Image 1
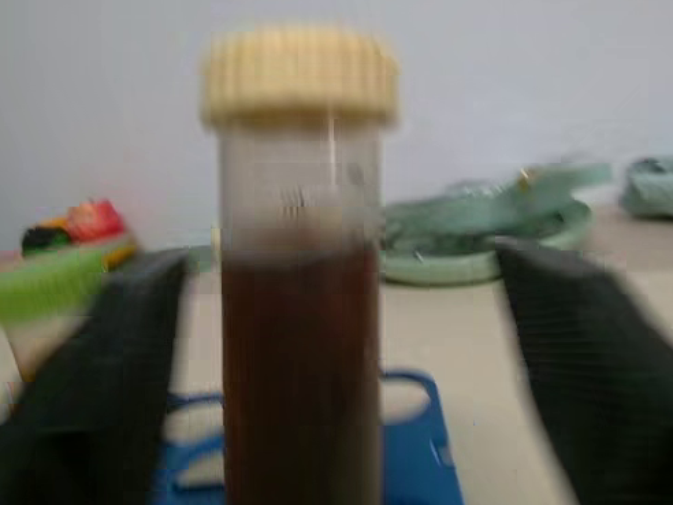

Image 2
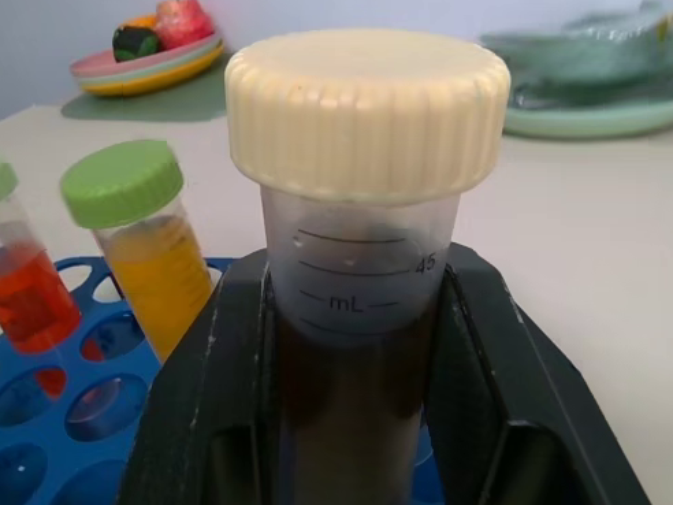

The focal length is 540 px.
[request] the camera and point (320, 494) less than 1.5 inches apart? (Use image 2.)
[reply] no
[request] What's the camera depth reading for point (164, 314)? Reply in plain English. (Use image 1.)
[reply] The z-distance from the camera to point (164, 314) is 3.4 inches.
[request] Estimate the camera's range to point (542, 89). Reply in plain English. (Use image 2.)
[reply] From where the picture was taken, point (542, 89) is about 15.5 inches away.
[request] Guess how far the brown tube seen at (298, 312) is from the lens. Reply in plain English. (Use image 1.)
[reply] From the lens, the brown tube seen at (298, 312) is about 3.2 inches away.
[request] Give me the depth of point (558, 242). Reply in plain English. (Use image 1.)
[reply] The camera is separated from point (558, 242) by 15.5 inches.
